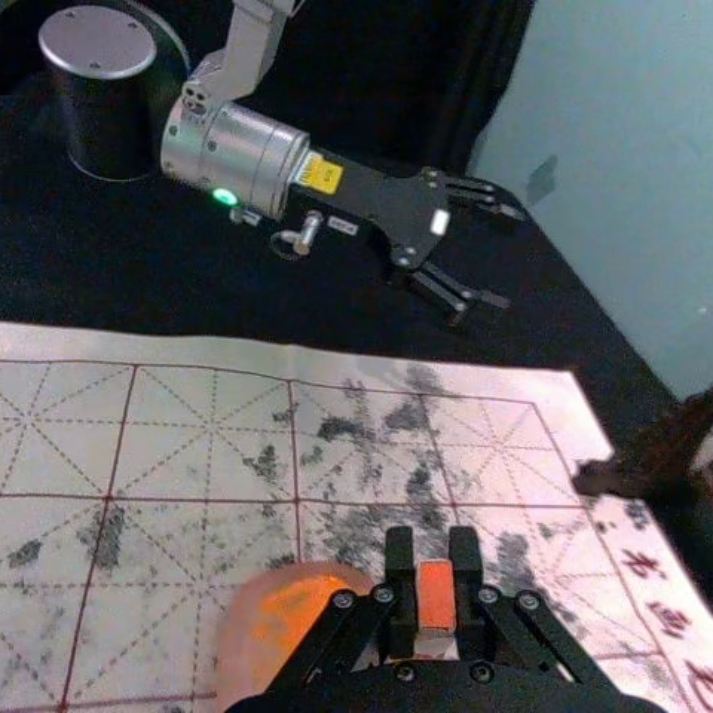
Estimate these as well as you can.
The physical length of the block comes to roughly 1.6 centimetres.
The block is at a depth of 14.0 centimetres.
